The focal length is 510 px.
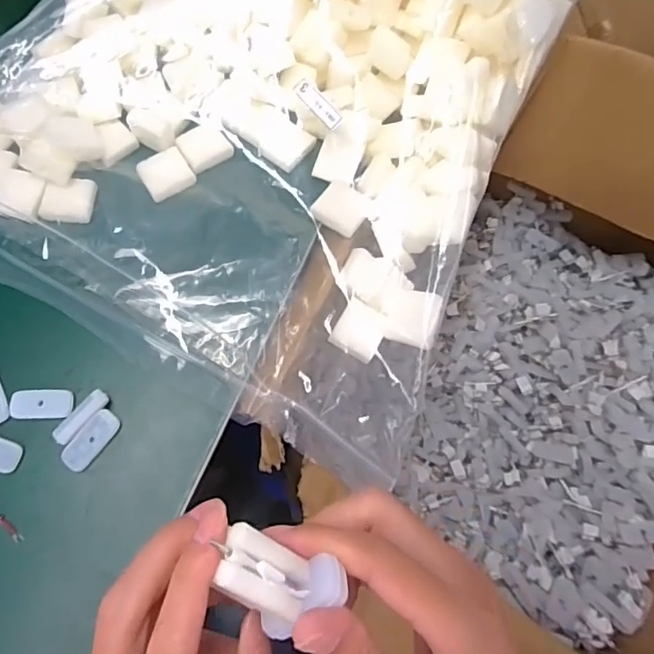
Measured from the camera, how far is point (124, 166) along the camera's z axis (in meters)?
0.418

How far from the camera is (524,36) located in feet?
1.355

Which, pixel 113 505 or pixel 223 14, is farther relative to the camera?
pixel 223 14

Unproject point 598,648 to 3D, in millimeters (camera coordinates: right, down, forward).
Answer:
(256, 306, 626)

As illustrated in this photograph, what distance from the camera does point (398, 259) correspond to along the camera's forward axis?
16.85 inches

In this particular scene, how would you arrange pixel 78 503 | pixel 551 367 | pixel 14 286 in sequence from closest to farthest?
pixel 78 503, pixel 14 286, pixel 551 367

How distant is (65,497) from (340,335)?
225 millimetres

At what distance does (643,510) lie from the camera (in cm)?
67.3

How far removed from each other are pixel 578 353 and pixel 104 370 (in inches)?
23.07

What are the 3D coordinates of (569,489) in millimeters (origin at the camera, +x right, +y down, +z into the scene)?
(278, 183, 718)

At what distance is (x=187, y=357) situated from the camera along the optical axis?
0.382 meters

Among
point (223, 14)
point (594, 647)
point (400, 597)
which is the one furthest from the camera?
point (594, 647)

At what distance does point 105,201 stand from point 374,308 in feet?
0.800

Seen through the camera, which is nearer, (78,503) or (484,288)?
(78,503)

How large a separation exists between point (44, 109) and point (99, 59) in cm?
7.1

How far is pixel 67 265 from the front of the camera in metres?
0.343

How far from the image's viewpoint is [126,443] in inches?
14.17

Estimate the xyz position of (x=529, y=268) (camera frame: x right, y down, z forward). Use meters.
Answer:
(0.268, -0.090, 0.760)

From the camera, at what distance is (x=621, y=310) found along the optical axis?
72.0 centimetres

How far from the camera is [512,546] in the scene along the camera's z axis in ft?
2.225

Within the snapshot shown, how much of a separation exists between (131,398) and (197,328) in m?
0.070

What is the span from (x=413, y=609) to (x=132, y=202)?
343 millimetres

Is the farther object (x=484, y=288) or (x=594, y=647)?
(x=484, y=288)
